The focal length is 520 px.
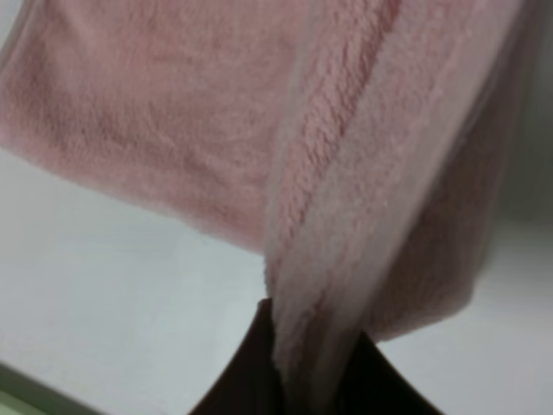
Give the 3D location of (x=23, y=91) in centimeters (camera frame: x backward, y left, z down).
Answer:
(-22.0, 10.4, -4.7)

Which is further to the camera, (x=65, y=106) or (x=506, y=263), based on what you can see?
(x=65, y=106)

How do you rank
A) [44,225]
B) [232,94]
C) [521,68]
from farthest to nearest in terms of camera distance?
[44,225] > [232,94] > [521,68]

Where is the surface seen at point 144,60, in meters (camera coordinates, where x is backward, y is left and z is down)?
(-0.205, 0.051, -0.056)

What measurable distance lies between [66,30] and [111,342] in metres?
0.129

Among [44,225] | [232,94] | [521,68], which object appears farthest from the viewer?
[44,225]

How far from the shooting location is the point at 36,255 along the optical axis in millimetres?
226

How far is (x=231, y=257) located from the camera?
0.206 meters

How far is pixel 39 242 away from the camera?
225 mm

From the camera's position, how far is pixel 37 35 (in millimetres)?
217

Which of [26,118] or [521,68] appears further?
[26,118]

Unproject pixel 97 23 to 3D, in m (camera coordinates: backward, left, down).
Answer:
(-0.208, 0.070, -0.071)

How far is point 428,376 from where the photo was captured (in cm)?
19.2

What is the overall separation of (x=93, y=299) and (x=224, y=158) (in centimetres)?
8.3

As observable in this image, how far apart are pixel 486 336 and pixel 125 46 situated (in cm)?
17.2

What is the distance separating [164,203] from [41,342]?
0.280 ft

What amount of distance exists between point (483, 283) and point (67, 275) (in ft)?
0.540

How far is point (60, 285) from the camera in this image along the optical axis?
22.4cm

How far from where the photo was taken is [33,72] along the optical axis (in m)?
0.219

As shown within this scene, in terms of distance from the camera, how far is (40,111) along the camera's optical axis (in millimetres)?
218

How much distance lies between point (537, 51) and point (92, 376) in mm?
210

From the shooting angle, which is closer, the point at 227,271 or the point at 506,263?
the point at 506,263

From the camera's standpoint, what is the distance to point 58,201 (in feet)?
0.727
